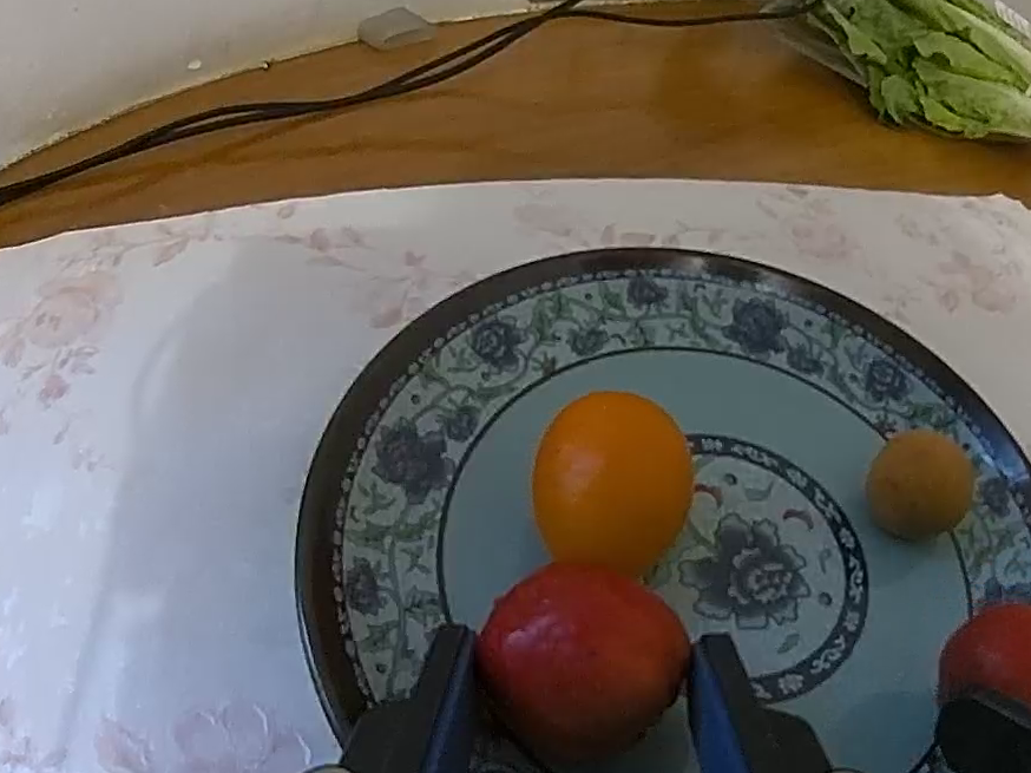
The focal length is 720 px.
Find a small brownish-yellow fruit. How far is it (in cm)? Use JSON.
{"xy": [918, 483], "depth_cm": 15.2}
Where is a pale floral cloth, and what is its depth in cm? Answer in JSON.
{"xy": [19, 486], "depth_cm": 14.5}
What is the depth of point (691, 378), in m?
0.19
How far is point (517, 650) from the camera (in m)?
0.11
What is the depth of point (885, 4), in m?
0.35
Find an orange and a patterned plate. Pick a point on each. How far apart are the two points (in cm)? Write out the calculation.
Orange: at (611, 483), depth ≈ 13.0 cm
Patterned plate: at (385, 475), depth ≈ 14.7 cm
Difference in the image plane ≈ 4.6 cm
Depth difference = 14.7 - 13.0 = 1.7 cm
Total distance = sqrt(difference in the image plane^2 + depth difference^2) = sqrt(4.6^2 + 1.7^2) = 4.9 cm
